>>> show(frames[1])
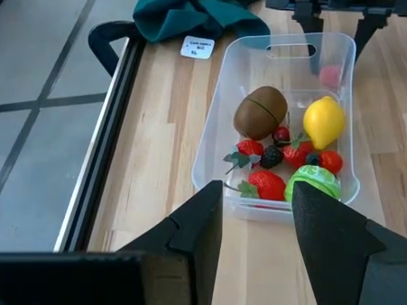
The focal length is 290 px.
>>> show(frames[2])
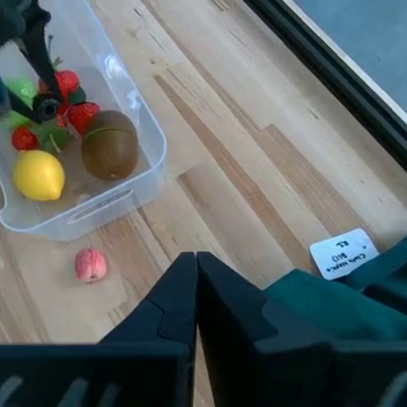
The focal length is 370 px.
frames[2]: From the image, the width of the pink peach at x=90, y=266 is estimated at 3 centimeters.
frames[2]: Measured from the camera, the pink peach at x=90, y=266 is 33 centimeters away.
